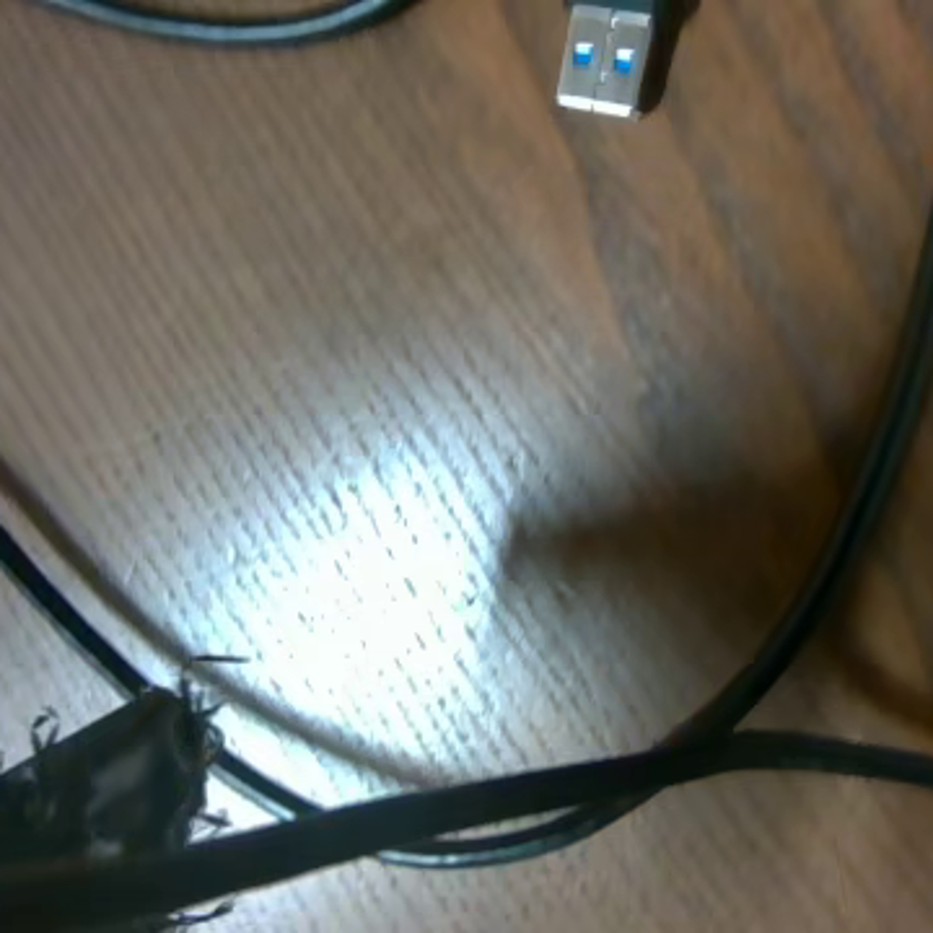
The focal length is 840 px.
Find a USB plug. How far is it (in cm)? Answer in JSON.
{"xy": [607, 89], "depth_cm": 12.1}
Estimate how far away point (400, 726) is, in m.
0.144
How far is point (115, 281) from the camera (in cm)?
14.7
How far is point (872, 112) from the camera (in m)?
0.115
